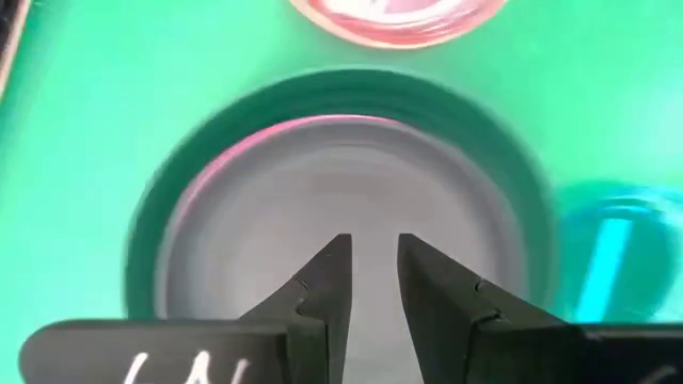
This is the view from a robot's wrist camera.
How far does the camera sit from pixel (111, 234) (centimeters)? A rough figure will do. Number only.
20

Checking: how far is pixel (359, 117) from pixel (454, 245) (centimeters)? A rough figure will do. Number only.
10

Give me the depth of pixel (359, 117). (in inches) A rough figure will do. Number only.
7

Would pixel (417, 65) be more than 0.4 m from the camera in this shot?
no

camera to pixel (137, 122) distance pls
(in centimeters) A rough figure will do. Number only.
19

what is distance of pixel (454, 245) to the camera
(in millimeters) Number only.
206

